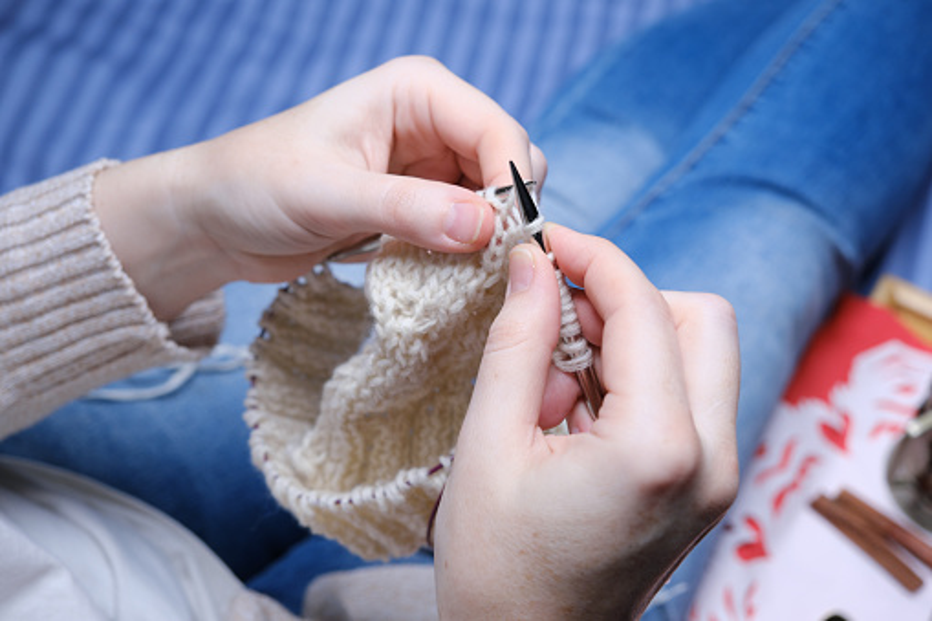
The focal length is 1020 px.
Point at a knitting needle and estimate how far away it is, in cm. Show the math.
Position in the image: (586, 372)
Endpoints: (511, 162), (597, 416)
Size in the image = √((597 − 511)² + (416 − 162)²) = 268 px
Real size ≈ 9.3 cm
Distance from the camera = focal length × real size ÷ size in the image = 1020 × 9.3 ÷ 268 = 35.4 cm
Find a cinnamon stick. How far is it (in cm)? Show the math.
Position in the image: (866, 541)
Endpoints: (815, 499), (920, 587)
Size in the image = √((920 − 815)² + (587 − 499)²) = 137 px
Real size ≈ 7.1 cm
Distance from the camera = focal length × real size ÷ size in the image = 1020 × 7.1 ÷ 137 = 52.9 cm
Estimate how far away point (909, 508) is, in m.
0.54
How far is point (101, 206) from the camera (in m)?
0.43
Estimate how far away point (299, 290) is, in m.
0.43
